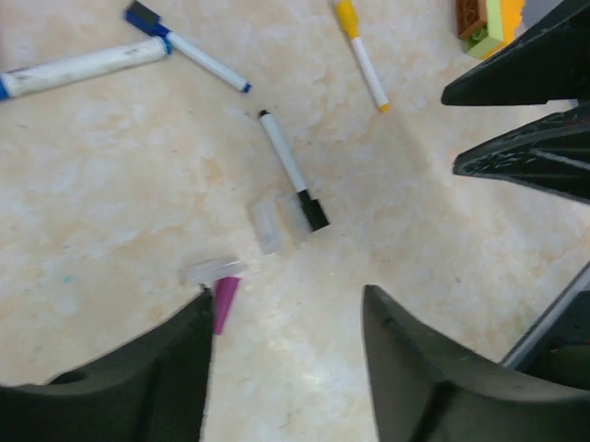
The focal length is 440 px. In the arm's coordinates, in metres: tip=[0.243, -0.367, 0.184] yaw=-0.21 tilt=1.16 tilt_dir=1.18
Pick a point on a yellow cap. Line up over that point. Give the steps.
Yellow cap: at (351, 30)
Going straight down, the gripper lands at: (199, 324)
Offset right in the picture ~ 0.117 m
Offset up in the picture ~ 0.264 m
Picture right, in the arm's axes = (cos(yaw), sin(yaw)) = (cos(-0.21), sin(-0.21)) = (0.978, -0.208)
Picture up, in the arm's axes = (-sin(yaw), cos(yaw)) = (0.208, 0.978)
Move = offset right * picture right + offset up * picture up = 0.117 * (0.978, -0.208) + 0.264 * (0.208, 0.978) = (0.169, 0.234) m
New position = tip + move = (0.243, -0.367) + (0.169, 0.234) = (0.412, -0.133) m
Length of the move = sqrt(0.169**2 + 0.234**2) = 0.289 m
Lined up before the move (within 0.02 m)? 0.289 >= 0.02, so no
